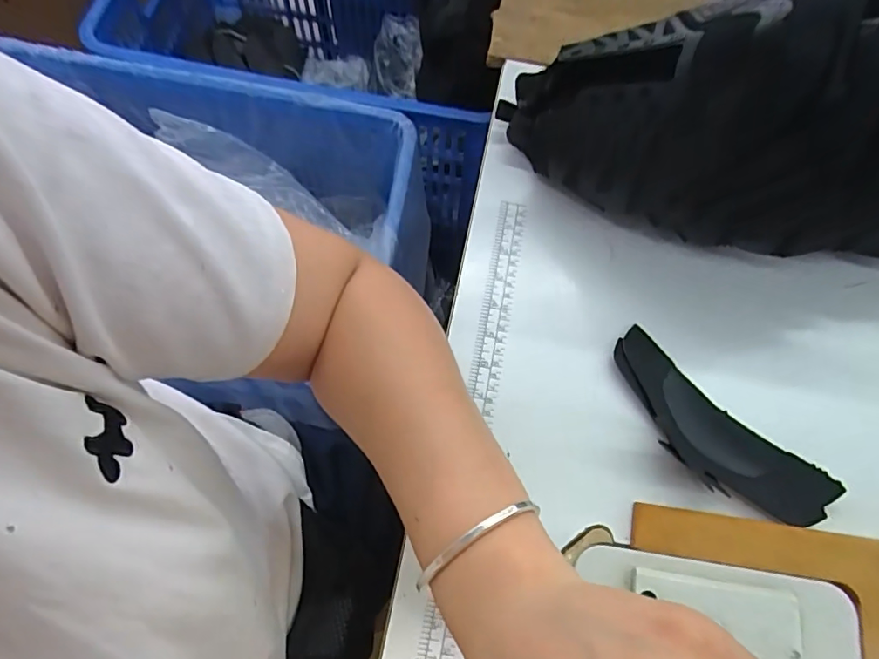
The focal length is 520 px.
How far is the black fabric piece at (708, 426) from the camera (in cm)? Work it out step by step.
Edge pixels: (613, 354), (825, 519)
Real size: about 19.7 cm
Size in pixels = sqrt((825 - 613)^2 + (519 - 354)^2) = 269 px
Depth = focal length * real size / size in pixels = 520 * 19.7 / 269 = 38.1 cm
